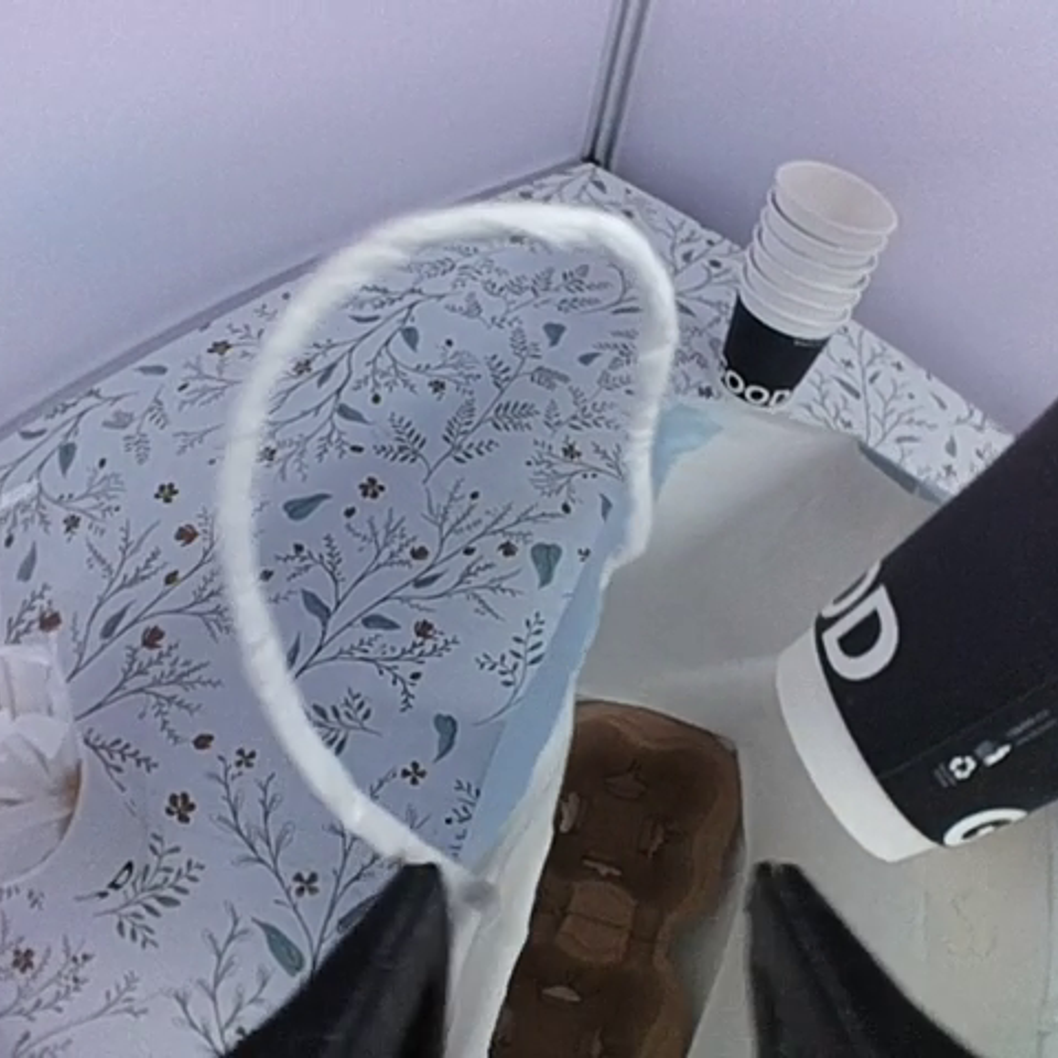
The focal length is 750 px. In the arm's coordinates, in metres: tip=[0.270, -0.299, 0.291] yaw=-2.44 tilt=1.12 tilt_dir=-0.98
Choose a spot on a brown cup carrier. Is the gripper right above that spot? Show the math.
Brown cup carrier: at (651, 803)
Spot straight below the gripper: (473, 979)
Offset right in the image ≈ 0.086 m
Offset up in the image ≈ 0.095 m
Image right, in the arm's axes = (cos(yaw), sin(yaw)) = (cos(-2.44), sin(-2.44)) = (-0.764, -0.645)
Image up, in the arm's axes = (-sin(yaw), cos(yaw)) = (0.645, -0.764)
Move = offset right × image right + offset up × image up = 0.086 × (-0.764, -0.645) + 0.095 × (0.645, -0.764) = (-0.004, -0.128) m
Target = tip + move = (0.270, -0.299) + (-0.004, -0.128) = (0.266, -0.427) m
Length of the move = √((-0.004)² + (-0.128)²) = 0.128 m
Lined up (within 0.02 m)? 0.128 ≥ 0.02, so no
